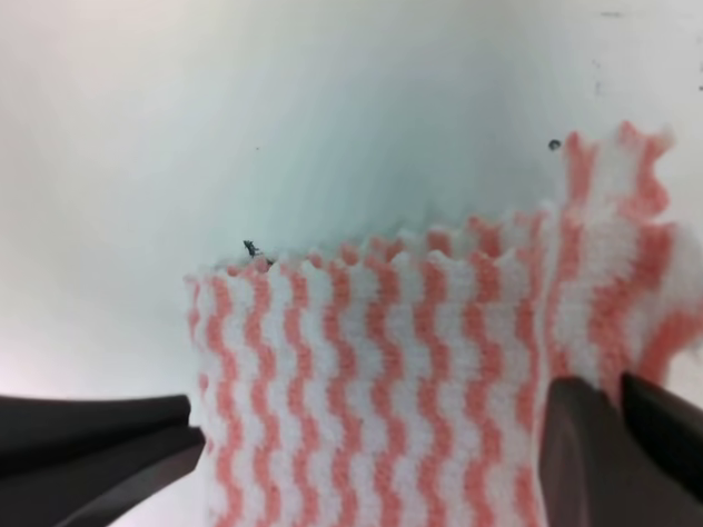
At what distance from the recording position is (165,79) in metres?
0.249

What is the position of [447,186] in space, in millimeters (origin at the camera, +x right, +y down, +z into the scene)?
(29, -23, 207)

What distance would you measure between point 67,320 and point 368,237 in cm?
13.1

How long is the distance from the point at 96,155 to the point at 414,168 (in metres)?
0.128

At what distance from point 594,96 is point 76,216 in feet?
0.627

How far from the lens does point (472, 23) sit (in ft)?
0.673

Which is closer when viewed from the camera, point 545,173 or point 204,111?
point 545,173

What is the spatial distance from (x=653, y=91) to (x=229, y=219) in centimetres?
13.7

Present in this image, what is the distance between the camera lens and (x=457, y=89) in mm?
206

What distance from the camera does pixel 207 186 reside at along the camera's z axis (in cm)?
24.0

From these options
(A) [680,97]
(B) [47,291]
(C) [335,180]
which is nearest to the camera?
(A) [680,97]

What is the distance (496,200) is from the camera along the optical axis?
0.658ft

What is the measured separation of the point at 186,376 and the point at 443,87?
0.132 metres

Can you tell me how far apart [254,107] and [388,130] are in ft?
0.166

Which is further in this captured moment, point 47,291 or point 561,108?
point 47,291

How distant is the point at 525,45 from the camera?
0.652ft

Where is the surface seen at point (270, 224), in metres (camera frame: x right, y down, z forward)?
(-0.027, -0.013, 0.230)

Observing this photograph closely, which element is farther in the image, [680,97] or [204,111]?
[204,111]

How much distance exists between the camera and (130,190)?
254 millimetres

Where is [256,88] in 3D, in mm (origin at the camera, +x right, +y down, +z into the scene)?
(-33, -60, 234)

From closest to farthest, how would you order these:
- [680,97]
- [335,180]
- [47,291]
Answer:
[680,97] < [335,180] < [47,291]

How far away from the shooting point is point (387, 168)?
0.214 m

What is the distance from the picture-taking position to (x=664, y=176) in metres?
0.183
